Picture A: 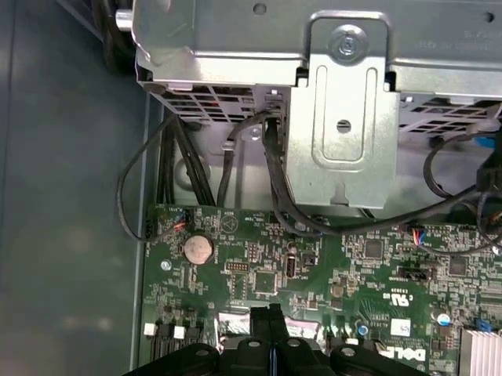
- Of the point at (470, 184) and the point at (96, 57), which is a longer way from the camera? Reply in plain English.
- The point at (470, 184) is the farther one.
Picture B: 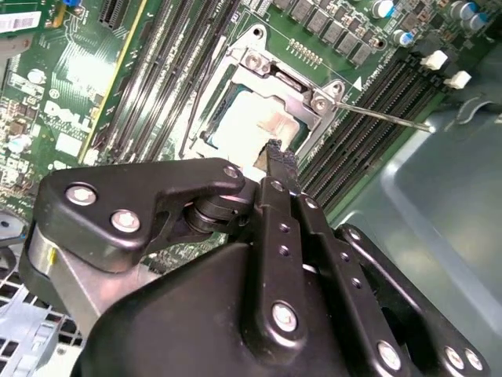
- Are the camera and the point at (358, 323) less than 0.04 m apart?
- No.
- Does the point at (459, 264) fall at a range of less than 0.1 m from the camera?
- No.
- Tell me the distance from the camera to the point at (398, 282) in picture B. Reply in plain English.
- 0.101 m.
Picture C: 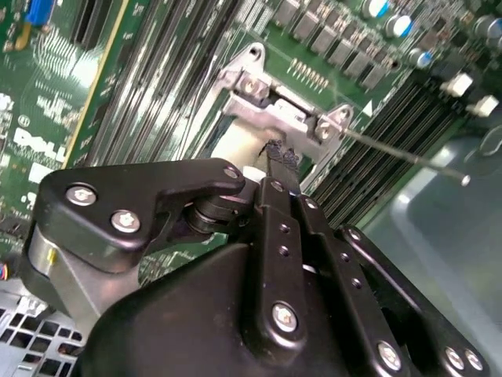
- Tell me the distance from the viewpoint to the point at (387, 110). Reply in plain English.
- I'd say 0.160 m.
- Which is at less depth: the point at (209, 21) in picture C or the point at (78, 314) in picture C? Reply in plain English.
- I'd say the point at (78, 314) in picture C.
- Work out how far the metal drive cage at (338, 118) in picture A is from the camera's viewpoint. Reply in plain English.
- Looks like 0.138 m.
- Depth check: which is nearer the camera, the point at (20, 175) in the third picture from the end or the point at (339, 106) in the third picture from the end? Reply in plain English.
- That's the point at (20, 175) in the third picture from the end.
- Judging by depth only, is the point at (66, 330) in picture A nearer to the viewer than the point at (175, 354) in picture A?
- No.
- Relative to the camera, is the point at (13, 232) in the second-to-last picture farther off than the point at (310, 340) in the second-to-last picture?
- Yes.
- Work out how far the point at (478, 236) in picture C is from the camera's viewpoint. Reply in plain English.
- Somewhere near 0.143 m.
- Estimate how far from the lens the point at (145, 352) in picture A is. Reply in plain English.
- The camera is 0.224 m from the point at (145, 352) in picture A.
